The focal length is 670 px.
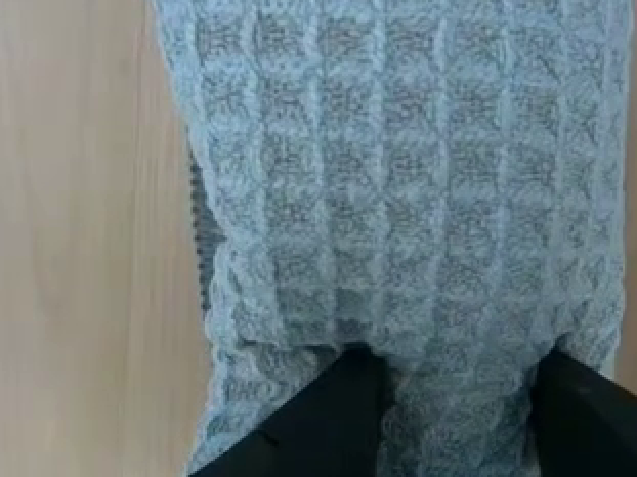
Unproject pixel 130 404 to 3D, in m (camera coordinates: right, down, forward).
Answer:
(-0.028, 0.025, 0.103)

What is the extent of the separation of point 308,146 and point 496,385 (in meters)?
0.041

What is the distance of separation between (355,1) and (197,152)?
27 millimetres

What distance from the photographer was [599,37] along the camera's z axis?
0.265 ft

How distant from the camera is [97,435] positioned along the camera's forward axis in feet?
0.347

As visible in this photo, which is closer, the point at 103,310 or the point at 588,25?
the point at 588,25

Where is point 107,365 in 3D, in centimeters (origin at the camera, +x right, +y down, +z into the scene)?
(-3.1, 1.9, 10.3)

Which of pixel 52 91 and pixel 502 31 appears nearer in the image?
pixel 502 31

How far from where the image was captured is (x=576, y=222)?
8.4cm

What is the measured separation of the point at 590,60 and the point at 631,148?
0.013 meters

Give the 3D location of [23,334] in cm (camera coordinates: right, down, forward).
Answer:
(-4.4, 1.5, 10.6)

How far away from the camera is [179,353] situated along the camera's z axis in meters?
0.100

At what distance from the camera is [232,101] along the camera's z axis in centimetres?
8.3

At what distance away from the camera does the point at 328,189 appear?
0.275 feet

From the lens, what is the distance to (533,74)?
0.262 ft

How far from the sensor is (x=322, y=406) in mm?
81

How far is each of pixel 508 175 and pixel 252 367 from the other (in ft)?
0.142

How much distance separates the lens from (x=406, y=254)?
0.084 metres

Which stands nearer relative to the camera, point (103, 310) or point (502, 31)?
point (502, 31)

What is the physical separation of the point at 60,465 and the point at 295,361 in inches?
1.80

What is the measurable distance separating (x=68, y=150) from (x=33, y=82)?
0.011m
